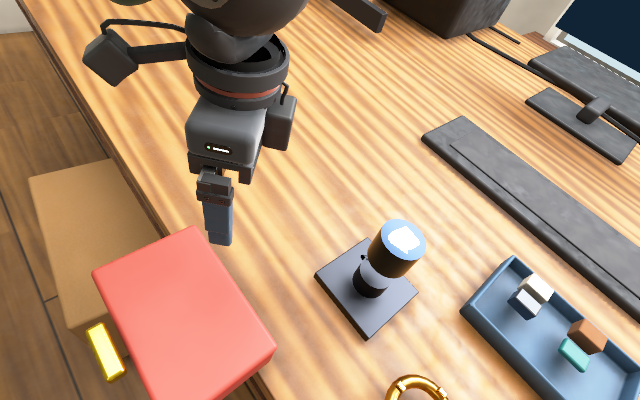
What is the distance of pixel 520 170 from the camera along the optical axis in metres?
0.76

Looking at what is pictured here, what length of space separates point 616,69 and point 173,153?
2565 millimetres

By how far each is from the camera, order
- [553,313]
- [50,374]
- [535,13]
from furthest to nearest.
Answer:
1. [535,13]
2. [50,374]
3. [553,313]

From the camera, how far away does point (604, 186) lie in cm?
85.5

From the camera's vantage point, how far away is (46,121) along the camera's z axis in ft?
5.00

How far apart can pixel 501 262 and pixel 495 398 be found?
0.24 m

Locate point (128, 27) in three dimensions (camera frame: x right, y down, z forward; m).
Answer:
(-0.473, -0.426, 0.804)

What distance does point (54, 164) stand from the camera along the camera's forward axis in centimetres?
139.3

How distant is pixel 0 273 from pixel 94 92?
899mm

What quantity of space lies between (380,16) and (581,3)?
55.4cm

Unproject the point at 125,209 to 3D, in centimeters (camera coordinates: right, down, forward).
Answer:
(-56.5, 2.8, 94.5)

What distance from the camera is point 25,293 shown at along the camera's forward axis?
1072 millimetres

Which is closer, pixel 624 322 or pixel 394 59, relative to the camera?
pixel 624 322

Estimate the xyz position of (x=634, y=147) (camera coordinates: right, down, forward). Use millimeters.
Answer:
(1003, -167, 1037)

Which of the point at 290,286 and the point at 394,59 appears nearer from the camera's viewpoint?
the point at 290,286

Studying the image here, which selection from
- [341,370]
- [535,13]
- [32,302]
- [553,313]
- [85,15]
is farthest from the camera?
[535,13]

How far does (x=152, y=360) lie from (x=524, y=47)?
1.69m

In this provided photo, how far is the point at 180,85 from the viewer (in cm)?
71.3

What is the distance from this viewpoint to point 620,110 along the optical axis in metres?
1.10

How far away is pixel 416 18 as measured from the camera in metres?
1.26

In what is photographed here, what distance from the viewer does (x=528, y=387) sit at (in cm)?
47.3

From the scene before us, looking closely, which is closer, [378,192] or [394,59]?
[378,192]

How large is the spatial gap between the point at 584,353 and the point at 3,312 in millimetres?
1497
